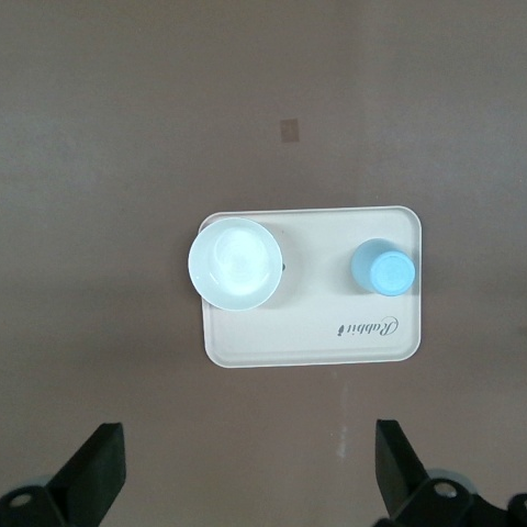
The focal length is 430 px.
The white bowl at column 235, row 258 lies ahead of the gripper tips, along the gripper axis, by 41 cm.
The left/right displacement of the white bowl at column 235, row 258 relative to the tool tip is 5 cm to the left.
Aligning the claw with the light blue cup at column 381, row 269 in the end effector's frame takes 13 cm to the right and 3 cm up.
For the fingers to point right at the white bowl at column 235, row 258, the wrist-cam view says move up.
The camera is separated from the tray at column 317, row 318 by 60 cm.
To be level with the light blue cup at column 381, row 269, the gripper must still advance 35 cm.
